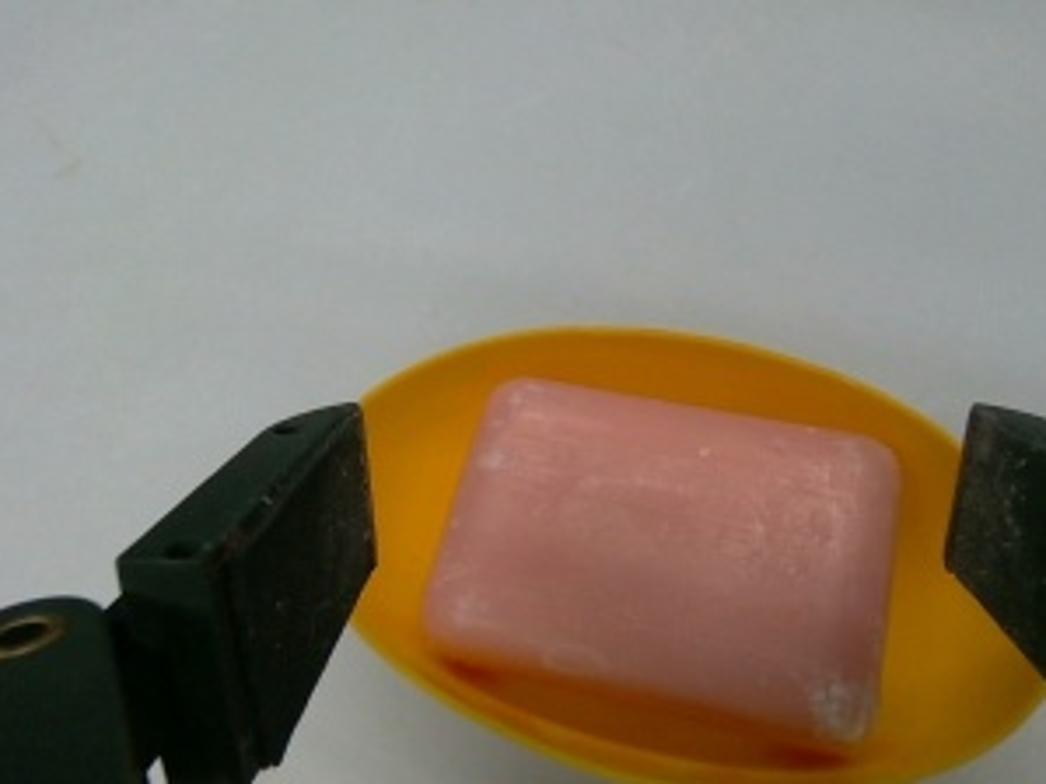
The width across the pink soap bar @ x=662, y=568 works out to 1.9 inches.
